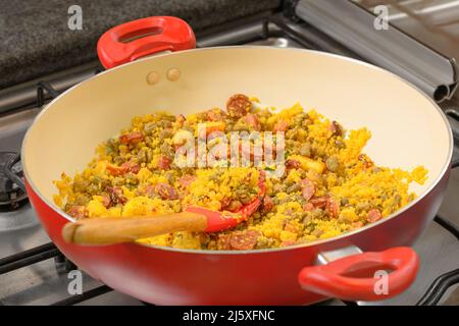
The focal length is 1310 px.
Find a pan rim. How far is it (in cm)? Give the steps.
Location: (259, 250)
Edge pixels: (20, 152), (452, 152)
Size in the image = 452 - 20 = 432 px
True size ≈ 29.9 cm
Distance from the camera = focal length * true size / size in the image = 1310 * 29.9 / 432 = 90.7 cm
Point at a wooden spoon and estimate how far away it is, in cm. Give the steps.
Location: (156, 224)
Edge pixels: (62, 236), (258, 206)
Size in the image = sqrt((258 - 62)^2 + (236 - 206)^2) = 198 px
True size ≈ 12.9 cm
Distance from the camera = focal length * true size / size in the image = 1310 * 12.9 / 198 = 85.3 cm
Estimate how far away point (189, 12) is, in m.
1.28
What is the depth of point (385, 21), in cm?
120.7
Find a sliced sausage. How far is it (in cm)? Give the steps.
Location: (244, 239)
Edge pixels: (230, 243), (259, 235)
Size in the image = sqrt((259 - 230)^2 + (243 - 235)^2) = 30 px
True size ≈ 2.2 cm
Distance from the camera = focal length * true size / size in the image = 1310 * 2.2 / 30 = 96.1 cm
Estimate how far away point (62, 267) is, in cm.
99.7
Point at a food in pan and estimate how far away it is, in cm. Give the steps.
Location: (288, 201)
Edge pixels: (64, 173), (422, 179)
Size in the image = sqrt((422 - 64)^2 + (179 - 173)^2) = 358 px
True size ≈ 27.9 cm
Distance from the camera = focal length * true size / size in the image = 1310 * 27.9 / 358 = 102.1 cm
